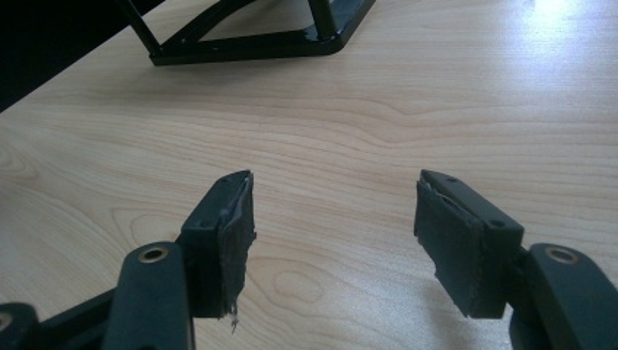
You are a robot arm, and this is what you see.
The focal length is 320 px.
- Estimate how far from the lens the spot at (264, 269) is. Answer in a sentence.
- From the viewpoint of this photo, the spot at (264, 269) is 154 millimetres away.
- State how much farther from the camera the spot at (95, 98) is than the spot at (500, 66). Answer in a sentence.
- Measured from the camera, the spot at (95, 98) sits behind the spot at (500, 66) by 197 millimetres.
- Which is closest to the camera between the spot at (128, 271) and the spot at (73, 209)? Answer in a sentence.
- Looking at the spot at (128, 271) and the spot at (73, 209), what sits nearer the lens is the spot at (128, 271).
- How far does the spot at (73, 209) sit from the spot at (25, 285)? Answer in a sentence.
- The actual distance between the spot at (25, 285) and the spot at (73, 209) is close to 60 millimetres.
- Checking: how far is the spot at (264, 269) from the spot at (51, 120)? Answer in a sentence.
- Measured point to point, the spot at (264, 269) and the spot at (51, 120) are 399 millimetres apart.
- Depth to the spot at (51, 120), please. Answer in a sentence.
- From the lens, the spot at (51, 120) is about 393 millimetres away.
